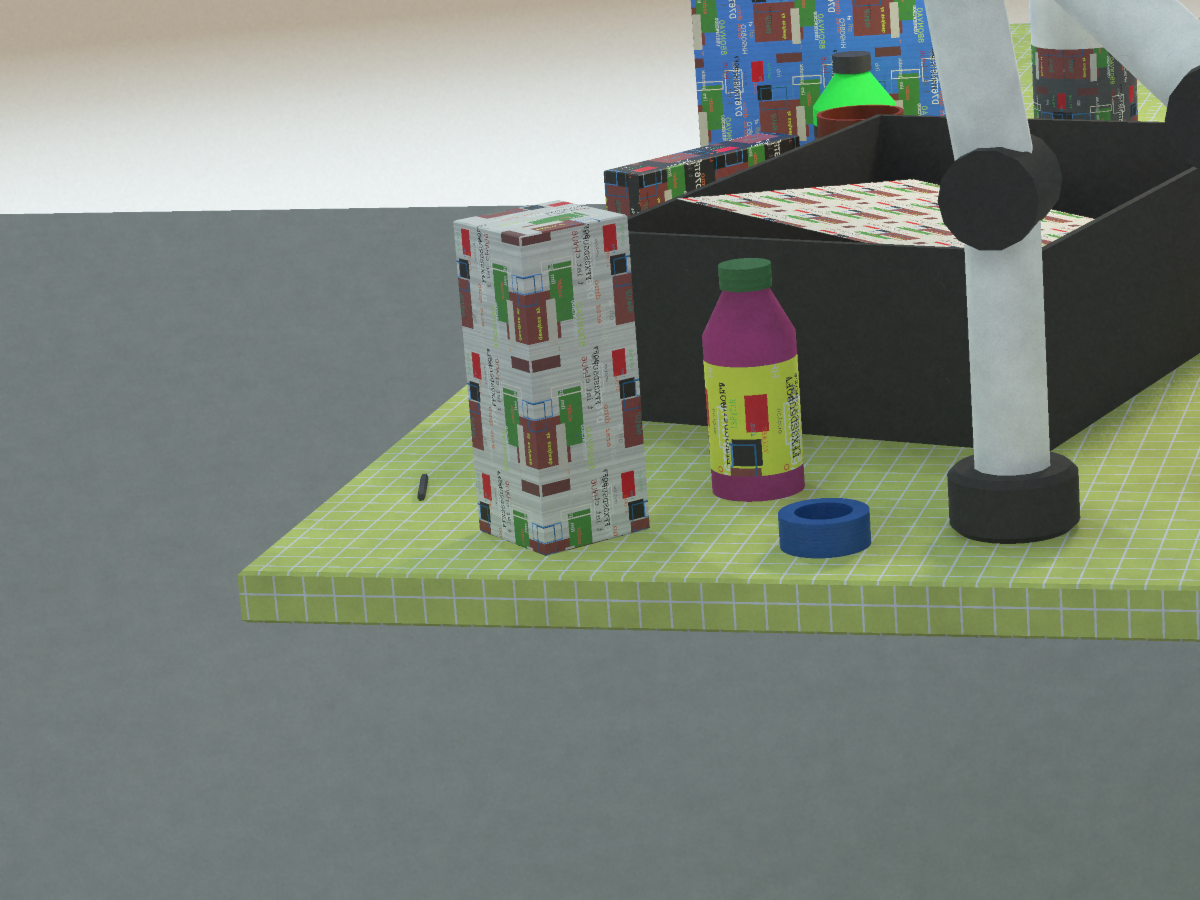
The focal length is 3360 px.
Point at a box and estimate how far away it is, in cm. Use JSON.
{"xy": [552, 375], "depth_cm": 182.0}
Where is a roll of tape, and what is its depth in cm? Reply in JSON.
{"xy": [824, 528], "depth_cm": 179.5}
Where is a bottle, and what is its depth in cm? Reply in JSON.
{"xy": [752, 388], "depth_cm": 189.4}
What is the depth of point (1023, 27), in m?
3.544
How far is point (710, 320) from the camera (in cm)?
190.8
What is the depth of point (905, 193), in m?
2.279
